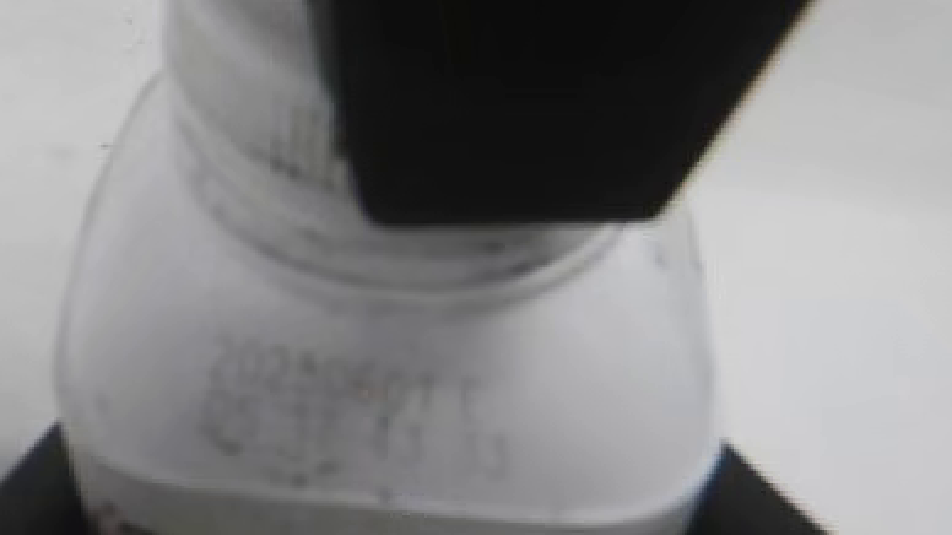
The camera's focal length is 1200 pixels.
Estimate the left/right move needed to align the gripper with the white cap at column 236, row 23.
10 millimetres left.
